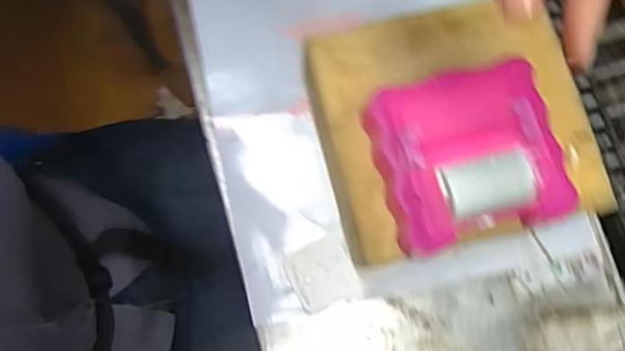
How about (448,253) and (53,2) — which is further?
(53,2)

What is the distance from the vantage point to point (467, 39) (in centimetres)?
42.0

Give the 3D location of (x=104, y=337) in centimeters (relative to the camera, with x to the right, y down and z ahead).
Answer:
(-16.7, 13.0, 46.8)

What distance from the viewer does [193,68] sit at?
0.52m

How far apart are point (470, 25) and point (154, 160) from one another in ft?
1.19

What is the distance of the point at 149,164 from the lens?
0.62 m

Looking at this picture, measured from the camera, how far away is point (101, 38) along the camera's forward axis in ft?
3.93

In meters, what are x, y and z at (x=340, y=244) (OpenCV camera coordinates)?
(0.024, 0.057, 0.487)

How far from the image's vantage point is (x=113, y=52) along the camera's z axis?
1212 millimetres

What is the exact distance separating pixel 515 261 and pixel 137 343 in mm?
324

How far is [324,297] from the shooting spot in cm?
47.6

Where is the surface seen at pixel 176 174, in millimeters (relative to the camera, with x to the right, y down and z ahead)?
(-144, -1, 616)

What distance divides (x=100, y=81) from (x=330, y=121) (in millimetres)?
953

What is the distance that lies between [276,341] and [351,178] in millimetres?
160

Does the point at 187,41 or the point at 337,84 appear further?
the point at 187,41

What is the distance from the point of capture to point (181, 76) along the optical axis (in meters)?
1.24

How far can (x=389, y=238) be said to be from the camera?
388mm

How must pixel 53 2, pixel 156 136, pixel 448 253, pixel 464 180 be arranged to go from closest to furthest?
pixel 464 180 → pixel 448 253 → pixel 156 136 → pixel 53 2

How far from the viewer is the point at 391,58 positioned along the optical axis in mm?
422

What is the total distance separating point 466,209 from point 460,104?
0.07 meters

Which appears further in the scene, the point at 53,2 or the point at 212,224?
the point at 53,2

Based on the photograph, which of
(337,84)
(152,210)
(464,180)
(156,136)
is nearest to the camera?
(464,180)

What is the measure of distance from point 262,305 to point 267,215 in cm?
7.4
